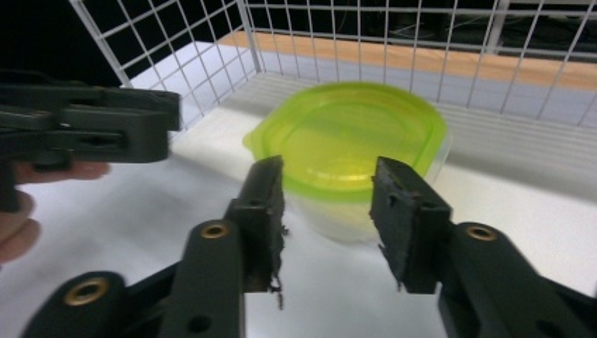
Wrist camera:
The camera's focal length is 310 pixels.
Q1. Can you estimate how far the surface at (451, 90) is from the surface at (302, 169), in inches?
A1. ~8.1 inches.

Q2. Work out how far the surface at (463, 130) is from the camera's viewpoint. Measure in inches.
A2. ~9.8 inches.

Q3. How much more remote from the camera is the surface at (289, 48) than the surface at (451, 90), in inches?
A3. ~6.9 inches.

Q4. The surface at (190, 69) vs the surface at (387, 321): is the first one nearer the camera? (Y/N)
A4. N.

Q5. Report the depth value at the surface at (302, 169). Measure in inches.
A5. ~6.6 inches.

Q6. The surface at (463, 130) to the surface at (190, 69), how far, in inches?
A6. ~14.8 inches.

